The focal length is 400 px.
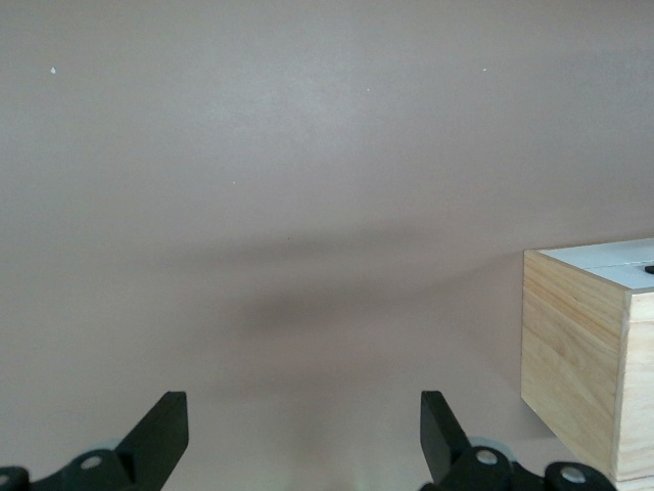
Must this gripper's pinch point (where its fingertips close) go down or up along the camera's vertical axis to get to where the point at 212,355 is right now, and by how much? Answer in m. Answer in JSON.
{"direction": "down", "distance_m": 0.098}

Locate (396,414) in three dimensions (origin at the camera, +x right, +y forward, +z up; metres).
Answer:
(0.110, 0.648, -0.271)

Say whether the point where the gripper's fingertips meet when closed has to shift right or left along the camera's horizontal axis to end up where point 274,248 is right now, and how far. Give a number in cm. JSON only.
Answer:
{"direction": "left", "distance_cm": 7.0}

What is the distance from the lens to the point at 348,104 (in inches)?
20.81

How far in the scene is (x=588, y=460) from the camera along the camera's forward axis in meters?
0.50

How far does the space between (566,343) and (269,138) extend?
1.584 feet

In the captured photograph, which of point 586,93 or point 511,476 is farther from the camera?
point 586,93

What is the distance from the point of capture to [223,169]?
0.54m

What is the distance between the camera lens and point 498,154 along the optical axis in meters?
0.56

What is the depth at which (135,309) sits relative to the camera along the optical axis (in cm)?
57.4

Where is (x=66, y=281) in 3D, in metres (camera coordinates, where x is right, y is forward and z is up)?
(-0.374, 0.557, -0.045)

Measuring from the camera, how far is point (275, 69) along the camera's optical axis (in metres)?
0.51

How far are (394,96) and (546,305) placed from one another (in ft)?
1.19

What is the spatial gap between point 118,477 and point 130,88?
524 mm

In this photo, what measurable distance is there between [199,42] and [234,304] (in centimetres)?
35.4

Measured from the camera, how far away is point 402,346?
620 mm

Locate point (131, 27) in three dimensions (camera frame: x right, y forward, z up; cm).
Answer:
(-24.7, 48.7, 27.6)

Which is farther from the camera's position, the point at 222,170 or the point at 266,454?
the point at 266,454

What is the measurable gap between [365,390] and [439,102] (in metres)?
0.45

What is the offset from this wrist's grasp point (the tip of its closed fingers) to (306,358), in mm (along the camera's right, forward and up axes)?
(-27, 448, -105)

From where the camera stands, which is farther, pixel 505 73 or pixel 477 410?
pixel 477 410

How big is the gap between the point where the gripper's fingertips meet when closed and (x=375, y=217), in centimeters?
42.5

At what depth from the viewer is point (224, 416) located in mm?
626

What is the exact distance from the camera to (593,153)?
1.870 feet

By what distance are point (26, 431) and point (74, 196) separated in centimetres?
37.9

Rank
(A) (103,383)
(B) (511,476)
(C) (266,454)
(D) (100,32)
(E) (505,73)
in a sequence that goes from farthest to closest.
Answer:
(C) (266,454)
(A) (103,383)
(E) (505,73)
(D) (100,32)
(B) (511,476)

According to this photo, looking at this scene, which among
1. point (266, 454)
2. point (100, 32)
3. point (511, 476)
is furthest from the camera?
point (266, 454)
